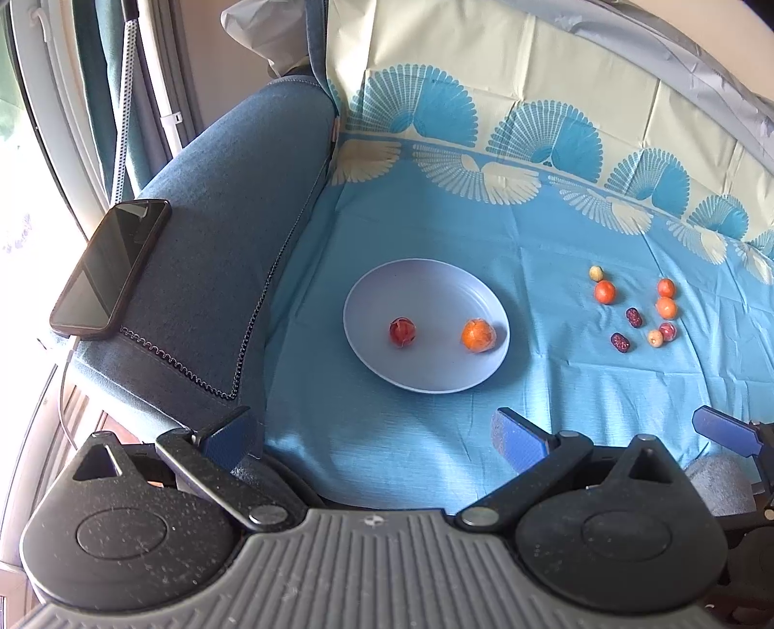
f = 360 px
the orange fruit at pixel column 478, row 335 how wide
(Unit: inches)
1.6 in wide.

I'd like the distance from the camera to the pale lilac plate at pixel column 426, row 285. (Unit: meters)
Close to 0.461 m.

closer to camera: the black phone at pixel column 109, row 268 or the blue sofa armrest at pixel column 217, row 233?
Looks like the black phone.

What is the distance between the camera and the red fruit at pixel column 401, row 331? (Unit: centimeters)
About 39.6 cm.

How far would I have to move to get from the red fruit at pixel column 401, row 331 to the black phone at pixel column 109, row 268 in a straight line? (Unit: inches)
Somewhere around 11.9 in.

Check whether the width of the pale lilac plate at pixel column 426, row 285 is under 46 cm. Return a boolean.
true

